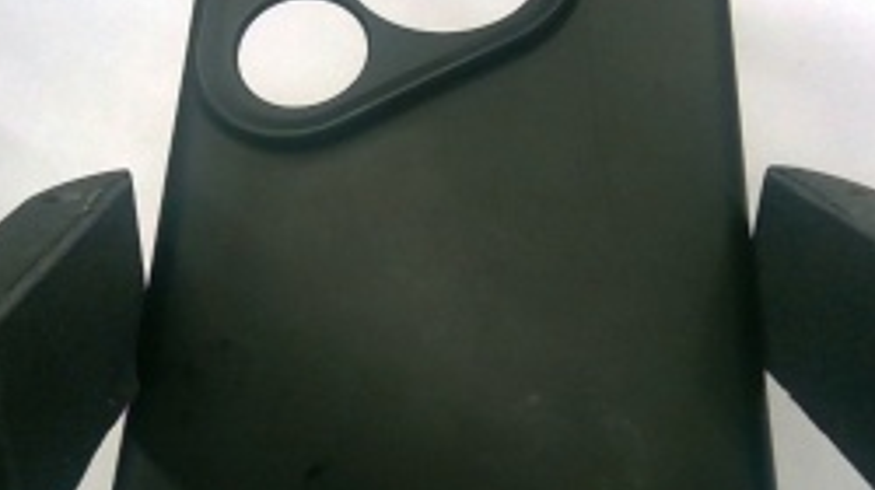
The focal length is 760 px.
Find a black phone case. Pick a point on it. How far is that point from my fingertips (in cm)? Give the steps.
Where the fingertips would meet: at (451, 271), depth ≈ 11.2 cm
Black phone case: at (446, 460), depth ≈ 7.9 cm
Forward = object depth − fingertip depth = 7.9 − 11.2 = -3.3 cm
Right of the fingertips ≈ -0.3 cm
Down from the fingertips ≈ 1.8 cm
Straight-line distance = √(forward² + right² + down²) = √((-3.3)² + (-0.3)² + 1.8²) = 3.8 cm
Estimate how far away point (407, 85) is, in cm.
9.1
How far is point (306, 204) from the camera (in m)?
0.087
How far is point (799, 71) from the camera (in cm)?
18.3
